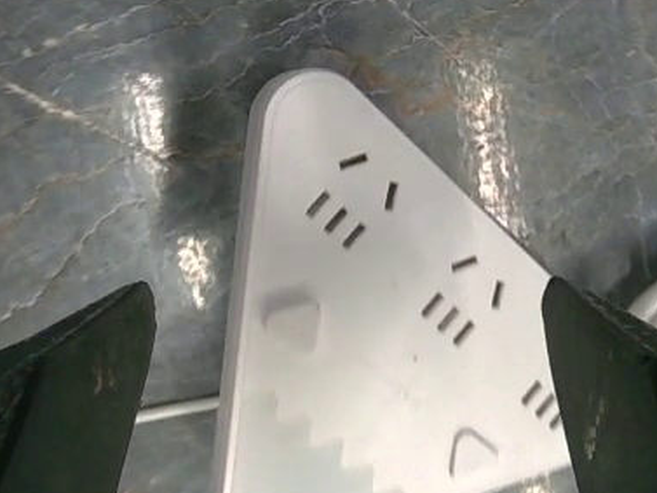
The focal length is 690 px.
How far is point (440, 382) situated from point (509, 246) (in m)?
0.042

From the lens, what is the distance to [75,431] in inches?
4.40

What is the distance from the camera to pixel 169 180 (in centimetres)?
20.5

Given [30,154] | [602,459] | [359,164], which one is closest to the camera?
[602,459]

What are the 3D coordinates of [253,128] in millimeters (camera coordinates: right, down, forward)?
(-20, -32, 182)

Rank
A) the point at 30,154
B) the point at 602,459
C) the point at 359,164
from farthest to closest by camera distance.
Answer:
1. the point at 30,154
2. the point at 359,164
3. the point at 602,459

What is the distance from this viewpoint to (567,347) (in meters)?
0.134

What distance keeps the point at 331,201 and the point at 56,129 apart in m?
0.086

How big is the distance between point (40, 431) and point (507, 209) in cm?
15.5

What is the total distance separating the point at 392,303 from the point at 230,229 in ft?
0.193

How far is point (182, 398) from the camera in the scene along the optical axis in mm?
229

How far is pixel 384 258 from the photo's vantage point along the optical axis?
0.180 metres

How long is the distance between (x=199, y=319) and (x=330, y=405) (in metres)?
0.059

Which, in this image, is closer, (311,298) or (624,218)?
(311,298)

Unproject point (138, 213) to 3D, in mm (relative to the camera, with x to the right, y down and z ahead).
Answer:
(-57, -10, 208)

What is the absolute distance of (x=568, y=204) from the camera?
8.44 inches

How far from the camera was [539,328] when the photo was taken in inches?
7.58

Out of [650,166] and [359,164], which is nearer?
[359,164]

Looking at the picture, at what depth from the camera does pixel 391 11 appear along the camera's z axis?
0.192 m

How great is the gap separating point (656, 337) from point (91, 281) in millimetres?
164

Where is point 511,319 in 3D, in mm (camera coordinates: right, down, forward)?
(51, 20, 190)

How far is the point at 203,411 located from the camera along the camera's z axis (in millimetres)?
232

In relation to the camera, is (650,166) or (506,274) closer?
(506,274)
